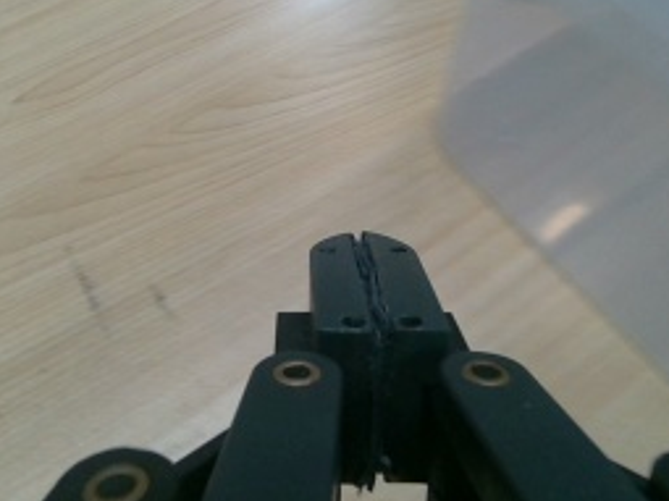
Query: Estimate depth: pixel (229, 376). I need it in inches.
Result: around 7.7 inches
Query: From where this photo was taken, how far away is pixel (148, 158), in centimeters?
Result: around 23.6 centimeters
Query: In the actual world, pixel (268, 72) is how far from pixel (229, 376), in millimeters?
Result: around 141 millimeters
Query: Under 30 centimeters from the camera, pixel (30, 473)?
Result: yep
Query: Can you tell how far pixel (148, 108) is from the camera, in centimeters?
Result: around 24.8 centimeters
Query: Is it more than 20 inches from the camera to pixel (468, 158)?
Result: nope
